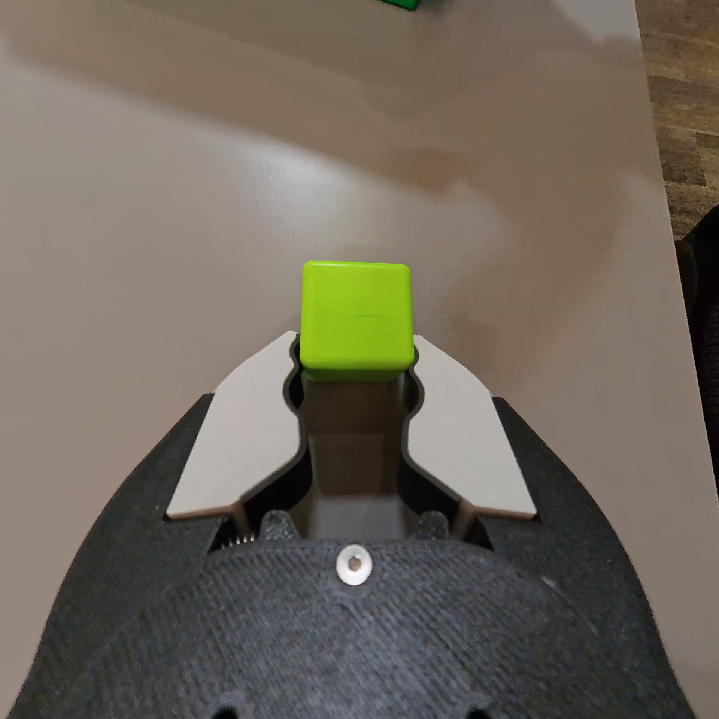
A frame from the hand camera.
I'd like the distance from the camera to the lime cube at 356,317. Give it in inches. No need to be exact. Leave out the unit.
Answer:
4
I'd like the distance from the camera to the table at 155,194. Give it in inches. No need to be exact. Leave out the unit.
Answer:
6
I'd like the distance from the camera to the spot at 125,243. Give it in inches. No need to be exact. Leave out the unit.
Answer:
6
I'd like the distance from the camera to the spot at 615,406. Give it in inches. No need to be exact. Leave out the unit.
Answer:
6
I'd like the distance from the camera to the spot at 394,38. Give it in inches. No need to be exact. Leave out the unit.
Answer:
8
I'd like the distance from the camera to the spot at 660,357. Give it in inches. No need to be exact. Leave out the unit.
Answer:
7
